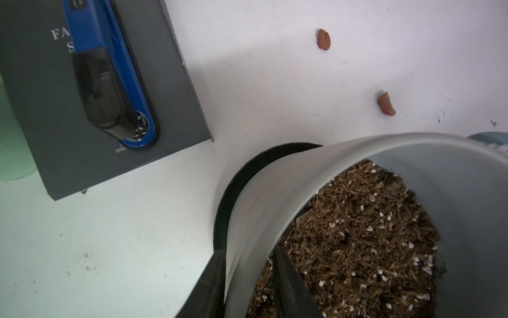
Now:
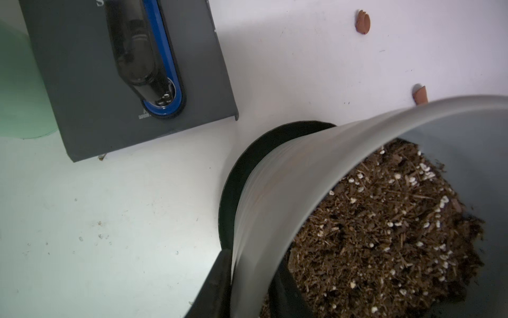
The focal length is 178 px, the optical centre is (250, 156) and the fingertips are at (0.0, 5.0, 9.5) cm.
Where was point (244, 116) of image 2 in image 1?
[220, 137]
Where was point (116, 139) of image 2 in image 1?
[95, 174]
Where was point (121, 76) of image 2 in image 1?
[91, 122]
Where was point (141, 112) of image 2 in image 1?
[117, 146]
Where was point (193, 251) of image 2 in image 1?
[181, 272]
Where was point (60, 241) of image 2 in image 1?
[47, 278]
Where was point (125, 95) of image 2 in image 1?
[98, 134]
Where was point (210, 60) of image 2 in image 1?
[181, 92]
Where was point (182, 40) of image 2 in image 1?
[152, 76]
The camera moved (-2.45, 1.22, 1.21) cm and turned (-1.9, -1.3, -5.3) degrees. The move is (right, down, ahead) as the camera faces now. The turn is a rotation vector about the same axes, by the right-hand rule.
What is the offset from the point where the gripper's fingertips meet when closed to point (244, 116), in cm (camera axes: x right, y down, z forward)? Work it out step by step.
Same point in image 1: (220, 137)
Lens distortion: small
Without the rotation = (220, 137) rotated by (1.9, 1.3, 5.3) degrees = (226, 129)
Shift in x = 226 - 244 = -18 px
Pixels from centre = 226 - 250 = -24 px
Depth = (focal length * move right - pixels from centre * move ahead) / shift = (178 * (-2.45) - (-24) * 1.21) / (-18) = (-436.1 - (-29.04)) / (-18) = -407.06 / (-18) = 22.6 cm
Right of the camera ≈ -0.8 cm
Down from the camera ≈ -4.8 cm
From the fingertips = (right, down, depth) - fingertips = (-0.8, -4.8, 22.6) - (0.0, 5.0, 9.5) = (-0.8, -9.8, 13.1) cm
Would the fingertips close on that exact spot? no
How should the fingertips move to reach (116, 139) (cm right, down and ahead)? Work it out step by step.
Same point in image 1: (95, 174)
Lens distortion: small
Without the rotation = (95, 174) rotated by (1.9, 1.3, 5.3) degrees = (101, 154)
Shift in x = 101 - 116 = -15 px
Pixels from centre = 101 - 250 = -149 px
Depth = (focal length * move right - pixels from centre * move ahead) / shift = (178 * (-2.45) - (-149) * 1.21) / (-15) = (-436.1 - (-180.29)) / (-15) = -255.81 / (-15) = 17.1 cm
Right of the camera = (x - centre x) * depth / focal length = (116 - 250) * 17.1 / 178 = -12.9 cm
Down from the camera = (y - centre y) * depth / focal length = (139 - 156) * 17.1 / 178 = -1.6 cm
From the fingertips = (right, down, depth) - fingertips = (-12.9, -1.6, 17.1) - (0.0, 5.0, 9.5) = (-12.9, -6.6, 7.6) cm
Would the fingertips close on that exact spot? no
